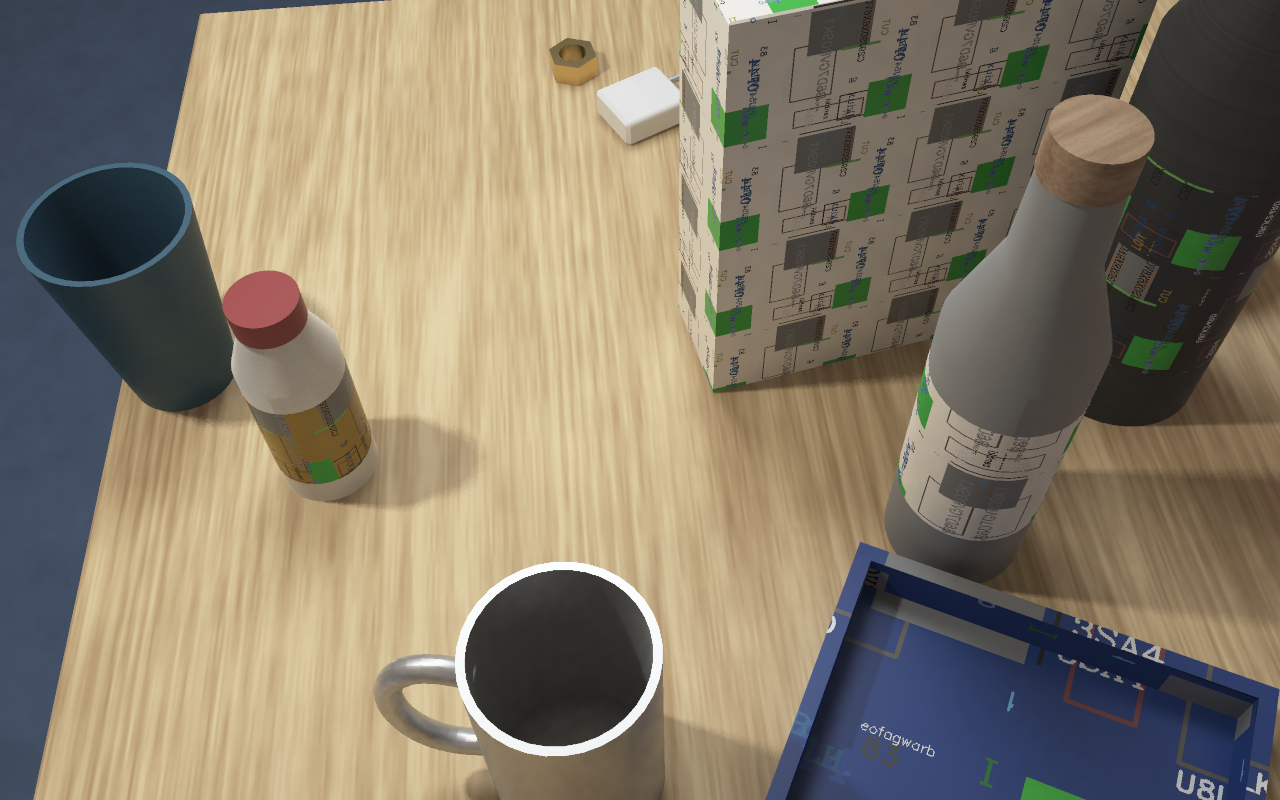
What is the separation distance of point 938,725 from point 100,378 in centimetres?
123.6

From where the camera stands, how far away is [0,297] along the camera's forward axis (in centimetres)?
151.4

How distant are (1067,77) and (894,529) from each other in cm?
19.9

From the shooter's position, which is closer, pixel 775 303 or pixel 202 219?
pixel 775 303

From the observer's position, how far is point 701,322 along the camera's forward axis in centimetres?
56.7

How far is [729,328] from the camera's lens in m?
0.543

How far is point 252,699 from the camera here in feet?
1.623

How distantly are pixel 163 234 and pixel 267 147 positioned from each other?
148 mm

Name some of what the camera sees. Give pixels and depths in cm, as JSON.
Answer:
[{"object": "bottle", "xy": [1018, 352], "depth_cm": 39.7}, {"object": "cup", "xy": [144, 305], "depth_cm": 51.1}]

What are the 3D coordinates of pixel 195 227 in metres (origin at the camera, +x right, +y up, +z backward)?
(-0.194, 0.075, -0.520)

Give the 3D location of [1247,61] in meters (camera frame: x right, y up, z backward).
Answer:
(0.208, 0.116, -0.409)

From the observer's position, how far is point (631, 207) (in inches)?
25.84

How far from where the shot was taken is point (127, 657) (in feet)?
1.663

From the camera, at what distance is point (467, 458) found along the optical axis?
1.844 ft

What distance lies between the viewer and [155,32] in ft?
5.985

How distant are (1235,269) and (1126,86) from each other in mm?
270

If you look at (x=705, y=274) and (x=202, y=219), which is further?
(x=202, y=219)

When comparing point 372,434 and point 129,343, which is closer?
point 129,343
